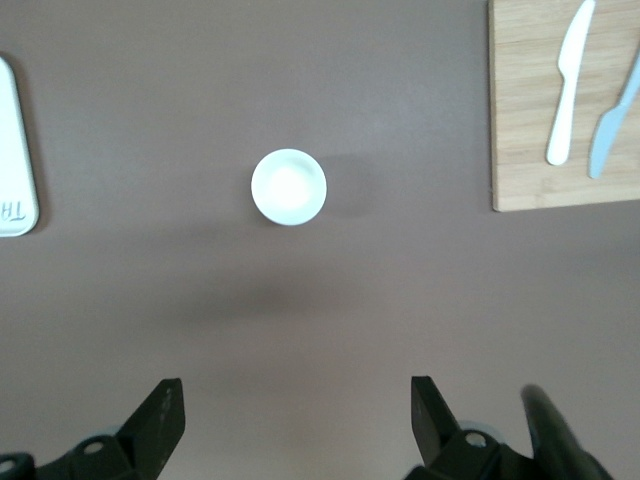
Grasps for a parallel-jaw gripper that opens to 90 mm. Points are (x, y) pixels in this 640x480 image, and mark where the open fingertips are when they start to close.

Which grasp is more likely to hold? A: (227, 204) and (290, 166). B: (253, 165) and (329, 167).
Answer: B

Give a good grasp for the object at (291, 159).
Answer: [[280, 145], [327, 206]]

